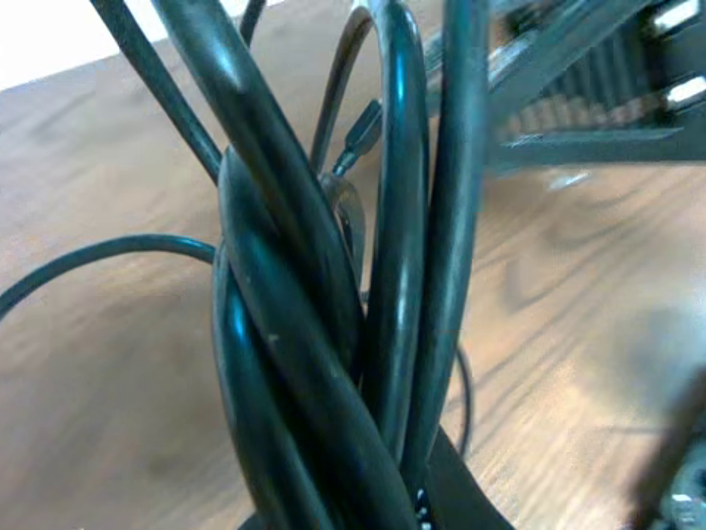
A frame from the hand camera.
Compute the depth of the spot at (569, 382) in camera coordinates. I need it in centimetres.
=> Roughly 39.5 centimeters
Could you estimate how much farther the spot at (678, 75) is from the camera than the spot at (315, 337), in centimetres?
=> Roughly 5.6 centimeters
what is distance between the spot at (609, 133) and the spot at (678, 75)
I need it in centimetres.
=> Roughly 2.2 centimeters
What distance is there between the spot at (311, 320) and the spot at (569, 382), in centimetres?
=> Roughly 38.9 centimeters
